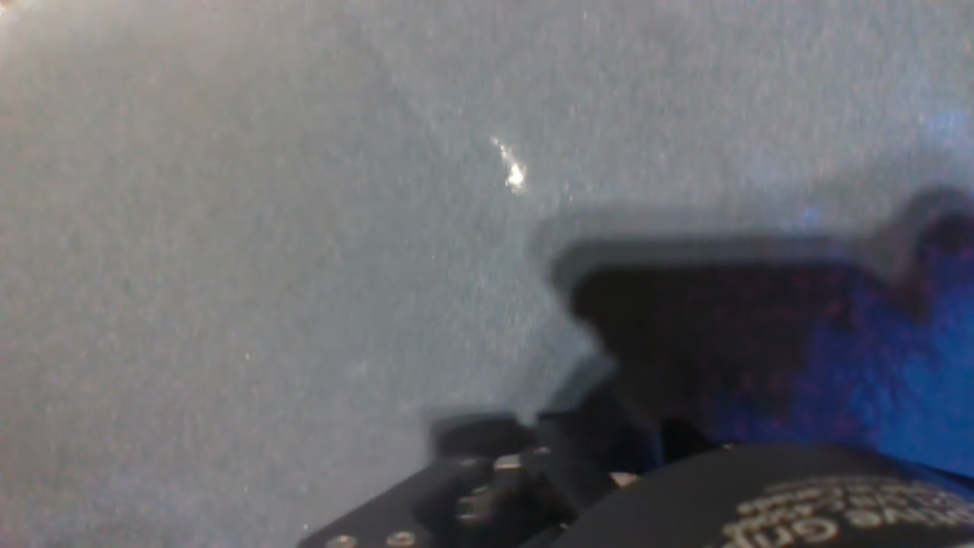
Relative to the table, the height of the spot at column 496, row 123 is 0.0 cm.
